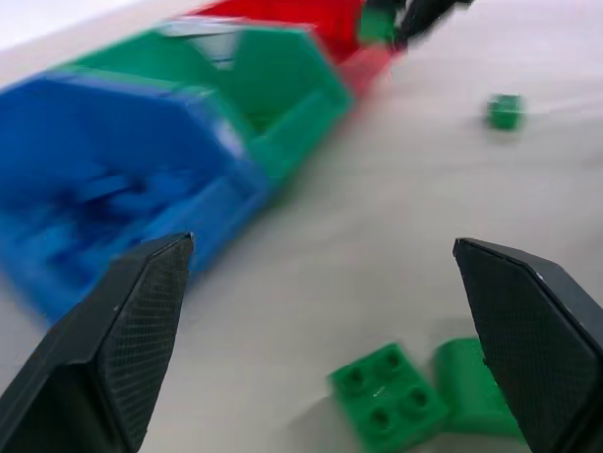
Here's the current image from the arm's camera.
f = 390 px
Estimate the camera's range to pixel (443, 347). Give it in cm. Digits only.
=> 16.2
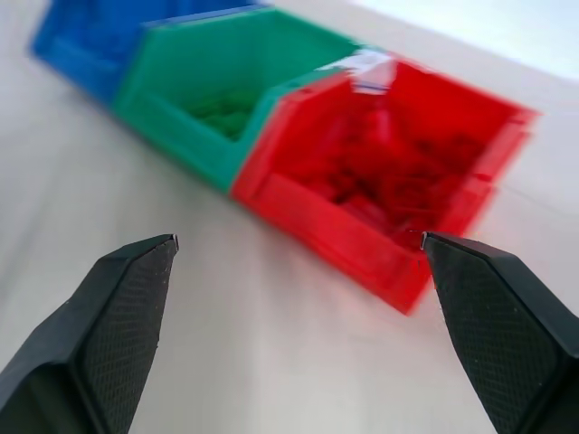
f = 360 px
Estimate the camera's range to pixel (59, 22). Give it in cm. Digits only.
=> 29.5
